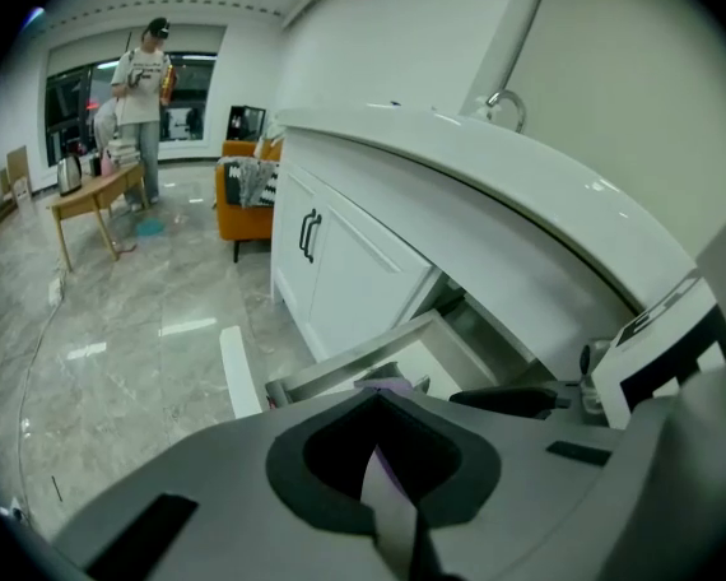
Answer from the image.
I want to know how far the handle at <312, 237> is from the camera. I need it in cm. Tell me briefly. -> It's 43.4 cm away.
Please determine whether the surface at <231, 152> is closer to the camera than the surface at <345, 273>. -> No.
Could you tell me how far apart the surface at <345, 273> and the handle at <312, 237> really are, in cm? Tell me briefly. -> 14.6 cm
Figure out whether the surface at <473, 433> or the surface at <473, 264> is nearer the camera. Tell me briefly. -> The closer one is the surface at <473, 433>.
